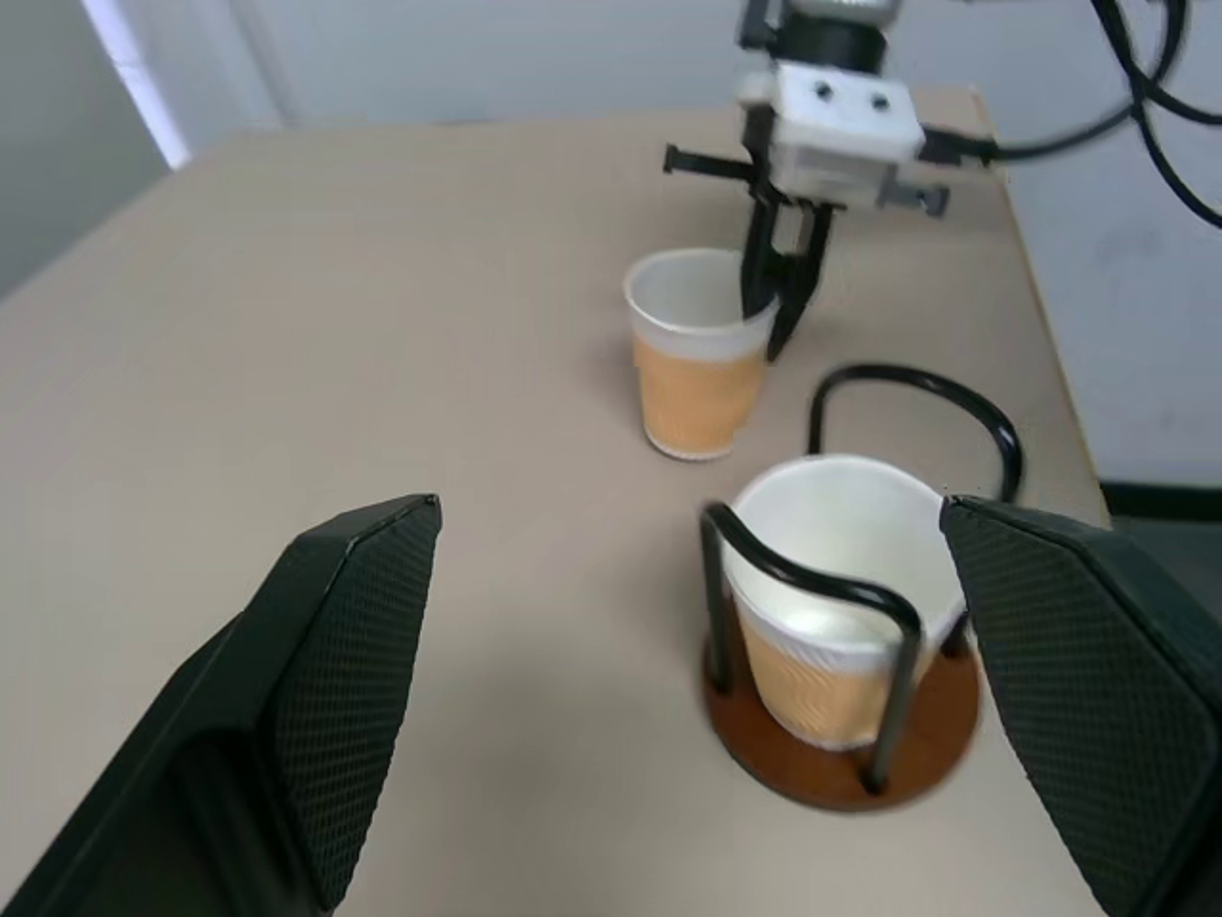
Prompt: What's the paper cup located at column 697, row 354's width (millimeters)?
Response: ~61 millimeters.

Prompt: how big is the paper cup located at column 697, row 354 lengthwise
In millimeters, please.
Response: ~102 millimeters.

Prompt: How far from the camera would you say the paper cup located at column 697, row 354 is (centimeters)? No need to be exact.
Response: ~33 centimeters.

